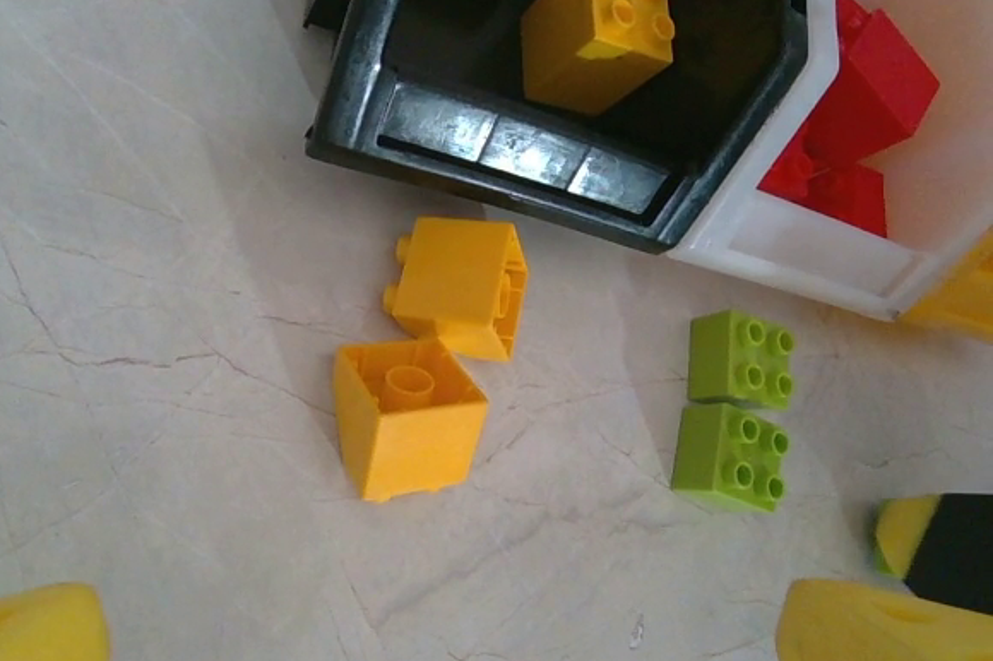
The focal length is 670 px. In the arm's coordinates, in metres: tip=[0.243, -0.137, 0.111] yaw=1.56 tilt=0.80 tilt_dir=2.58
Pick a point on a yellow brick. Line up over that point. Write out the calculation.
Yellow brick: at (408, 404)
Where the gripper would land: (265, 563)
Gap right in the picture ≈ 0.029 m
Gap up in the picture ≈ 0.040 m
Picture right, in the arm's axes = (cos(yaw), sin(yaw)) = (cos(1.56), sin(1.56)) = (0.011, 1.000)
Picture up, in the arm's axes = (-sin(yaw), cos(yaw)) = (-1.000, 0.011)
Move = gap right · picture right + gap up · picture up = 0.029 · (0.011, 1.000) + 0.040 · (-1.000, 0.011) = (-0.040, 0.029) m
New position = tip + move = (0.243, -0.137) + (-0.040, 0.029) = (0.203, -0.108) m
Distance to move = √((-0.040)² + 0.029²) = 0.049 m
Already lined up (within 0.02 m)? 0.049 ≥ 0.02, so no
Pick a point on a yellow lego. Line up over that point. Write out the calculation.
Yellow lego: at (600, 31)
Where the gripper would land: (265, 563)
Gap right in the picture ≈ 0.078 m
Gap up in the picture ≈ 0.152 m
Picture right, in the arm's axes = (cos(yaw), sin(yaw)) = (cos(1.56), sin(1.56)) = (0.011, 1.000)
Picture up, in the arm's axes = (-sin(yaw), cos(yaw)) = (-1.000, 0.011)
Move = gap right · picture right + gap up · picture up = 0.078 · (0.011, 1.000) + 0.152 · (-1.000, 0.011) = (-0.151, 0.080) m
New position = tip + move = (0.243, -0.137) + (-0.151, 0.080) = (0.092, -0.057) m
Distance to move = √((-0.151)² + 0.080²) = 0.171 m
Already lined up (within 0.02 m)? 0.171 ≥ 0.02, so no
